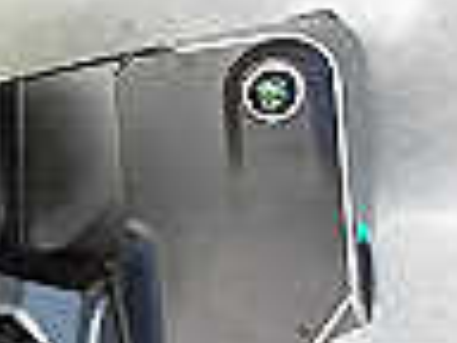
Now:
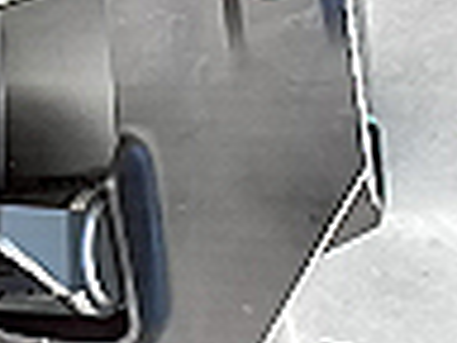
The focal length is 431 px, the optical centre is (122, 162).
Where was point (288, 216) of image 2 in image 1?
[277, 327]
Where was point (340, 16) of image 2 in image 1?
[333, 153]
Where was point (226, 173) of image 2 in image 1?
[222, 280]
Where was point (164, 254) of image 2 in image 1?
out of view
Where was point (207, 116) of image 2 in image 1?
[206, 226]
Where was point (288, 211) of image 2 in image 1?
[277, 323]
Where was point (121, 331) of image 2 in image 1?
out of view
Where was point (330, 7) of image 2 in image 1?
[324, 143]
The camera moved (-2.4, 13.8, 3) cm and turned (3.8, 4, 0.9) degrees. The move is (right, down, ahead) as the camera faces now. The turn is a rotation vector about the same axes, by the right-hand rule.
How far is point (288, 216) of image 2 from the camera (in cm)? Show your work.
Match in image 1: (277, 327)
Lens distortion: small
Corrected for the turn = (277, 327) rotated by (-3.8, -4, -0.9) degrees = (250, 354)
Disparity in y = 354 − 216 = 138 px
Pixels from centre = 354 − 162 = 192 px
Depth = (focal length × move down − pixels from centre × move ahead) ÷ disparity = (431 × 13.8 − 192 × 3) ÷ 138 = (5947.8 − 576) ÷ 138 = 5371.8 ÷ 138 = 38.9 cm
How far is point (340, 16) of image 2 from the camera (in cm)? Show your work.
Match in image 1: (333, 153)
Lens distortion: small
Corrected for the turn = (333, 153) rotated by (-3.8, -4, -0.9) degrees = (297, 178)
Disparity in y = 178 − 16 = 162 px
Pixels from centre = 178 − 162 = 16 px
Depth = (focal length × move down − pixels from centre × move ahead) ÷ disparity = (431 × 13.8 − 16 × 3) ÷ 162 = (5947.8 − 48) ÷ 162 = 5899.8 ÷ 162 = 36.4 cm
